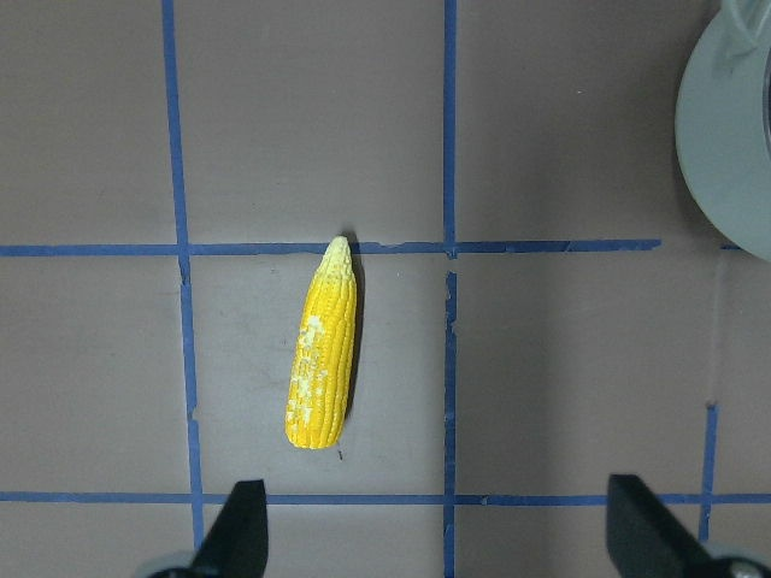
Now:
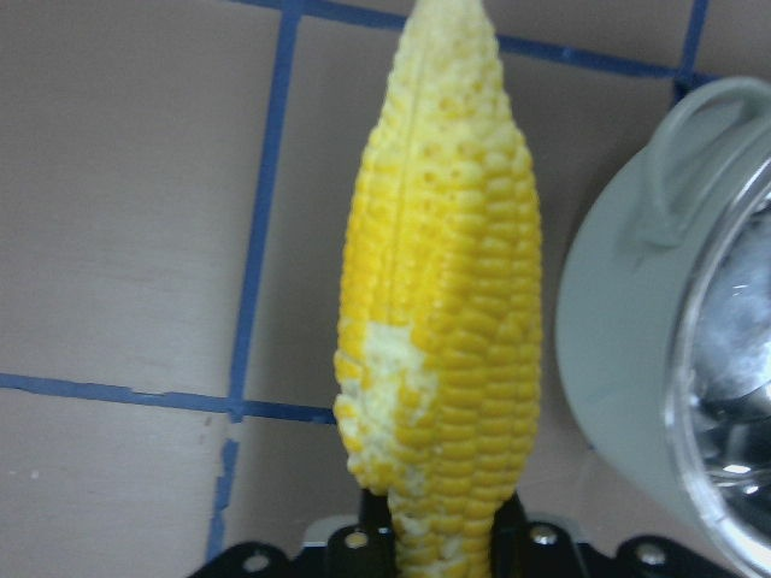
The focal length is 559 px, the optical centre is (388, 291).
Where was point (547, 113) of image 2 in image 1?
[647, 0]
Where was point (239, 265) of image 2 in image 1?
[441, 147]
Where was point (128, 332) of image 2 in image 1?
[374, 205]
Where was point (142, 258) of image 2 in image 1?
[378, 152]
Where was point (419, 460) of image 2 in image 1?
moved
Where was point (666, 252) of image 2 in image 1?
[750, 53]
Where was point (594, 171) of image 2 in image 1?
[689, 36]
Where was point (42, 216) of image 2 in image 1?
[313, 134]
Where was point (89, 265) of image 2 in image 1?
[345, 163]
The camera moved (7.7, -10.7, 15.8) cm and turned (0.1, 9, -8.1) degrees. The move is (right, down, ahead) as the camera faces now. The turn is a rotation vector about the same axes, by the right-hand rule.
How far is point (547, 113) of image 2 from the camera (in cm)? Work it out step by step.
In image 1: (647, 0)
Lens distortion: small
Without the rotation = (647, 0) rotated by (-0.1, -9, 8.1) degrees = (582, 50)
Disparity in y = 50 - 113 = -63 px
Pixels from centre = 50 - 291 = -241 px
Depth = (focal length × move down - pixels from centre × move ahead) / disparity = (559 × (-10.7) - (-241) × 15.8) / (-63) = (-5981.3 - (-3807.8)) / (-63) = -2173.5 / (-63) = 34.5 cm
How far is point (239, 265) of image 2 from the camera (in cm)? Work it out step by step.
In image 1: (441, 147)
Lens distortion: small
Without the rotation = (441, 147) rotated by (-0.1, -9, 8.1) degrees = (373, 151)
Disparity in x = 373 - 239 = 134 px
Pixels from centre = 373 - 388 = -15 px
Depth = (focal length × move right - pixels from centre × move ahead) / disparity = (559 × 7.7 - (-15) × 15.8) / 134 = (4304.3 - (-237)) / 134 = 4541.3 / 134 = 33.9 cm
